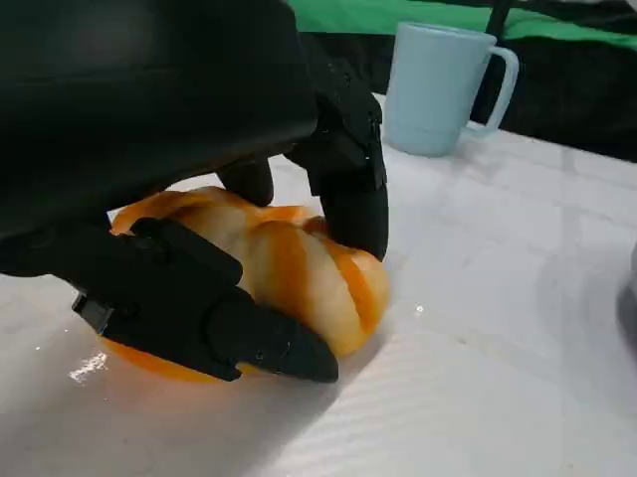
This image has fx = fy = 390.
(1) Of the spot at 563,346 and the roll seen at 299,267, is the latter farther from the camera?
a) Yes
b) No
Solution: b
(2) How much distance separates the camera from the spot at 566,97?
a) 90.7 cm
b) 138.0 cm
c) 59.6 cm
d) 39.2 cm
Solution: c
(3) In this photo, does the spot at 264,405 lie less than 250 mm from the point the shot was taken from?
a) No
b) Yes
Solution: b
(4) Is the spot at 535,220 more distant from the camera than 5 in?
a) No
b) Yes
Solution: b
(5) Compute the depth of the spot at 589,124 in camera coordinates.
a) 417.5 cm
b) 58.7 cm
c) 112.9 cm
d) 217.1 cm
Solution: b
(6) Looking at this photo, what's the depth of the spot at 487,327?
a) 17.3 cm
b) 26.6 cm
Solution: a
